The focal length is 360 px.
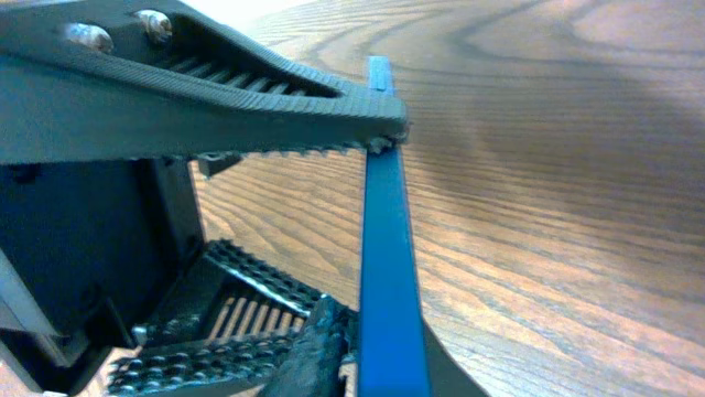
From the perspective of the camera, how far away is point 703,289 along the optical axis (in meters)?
0.19

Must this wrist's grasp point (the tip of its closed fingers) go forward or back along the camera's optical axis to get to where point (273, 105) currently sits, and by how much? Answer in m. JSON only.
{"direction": "back", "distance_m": 0.028}

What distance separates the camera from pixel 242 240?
1.341 feet

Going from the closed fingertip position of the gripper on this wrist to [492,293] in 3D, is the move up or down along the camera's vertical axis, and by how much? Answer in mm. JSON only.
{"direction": "down", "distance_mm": 33}

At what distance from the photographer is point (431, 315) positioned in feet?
0.87

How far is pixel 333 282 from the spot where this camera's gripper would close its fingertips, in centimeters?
23.2

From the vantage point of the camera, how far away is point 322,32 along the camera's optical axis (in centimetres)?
47.1

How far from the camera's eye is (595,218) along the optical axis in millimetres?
230

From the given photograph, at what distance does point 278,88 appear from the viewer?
81 mm

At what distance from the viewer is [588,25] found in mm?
279

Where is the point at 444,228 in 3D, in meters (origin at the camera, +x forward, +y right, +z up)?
(0.284, 0.076, -0.025)

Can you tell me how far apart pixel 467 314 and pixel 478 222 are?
68 mm

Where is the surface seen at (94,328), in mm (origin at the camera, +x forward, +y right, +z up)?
(110, -79, -41)

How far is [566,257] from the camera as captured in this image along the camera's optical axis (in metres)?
0.23

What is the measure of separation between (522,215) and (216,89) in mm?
244

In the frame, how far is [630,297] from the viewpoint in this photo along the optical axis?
0.21m

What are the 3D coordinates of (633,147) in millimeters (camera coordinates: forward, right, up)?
(233, 187, 33)

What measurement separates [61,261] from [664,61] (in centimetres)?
34.1

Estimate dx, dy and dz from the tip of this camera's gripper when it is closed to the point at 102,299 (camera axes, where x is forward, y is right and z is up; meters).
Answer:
(0.004, -0.068, 0.006)

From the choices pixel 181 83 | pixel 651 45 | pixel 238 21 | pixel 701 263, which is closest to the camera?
pixel 181 83

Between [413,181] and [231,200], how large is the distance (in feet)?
0.80

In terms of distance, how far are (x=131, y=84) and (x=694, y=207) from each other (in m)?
0.28

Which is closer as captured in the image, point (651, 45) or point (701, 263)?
point (701, 263)

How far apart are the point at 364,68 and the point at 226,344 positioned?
1.146 ft

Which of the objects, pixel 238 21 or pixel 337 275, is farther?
pixel 238 21

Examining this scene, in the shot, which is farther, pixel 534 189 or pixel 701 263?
pixel 534 189

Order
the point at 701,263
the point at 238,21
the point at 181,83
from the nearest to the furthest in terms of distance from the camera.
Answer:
the point at 181,83, the point at 701,263, the point at 238,21
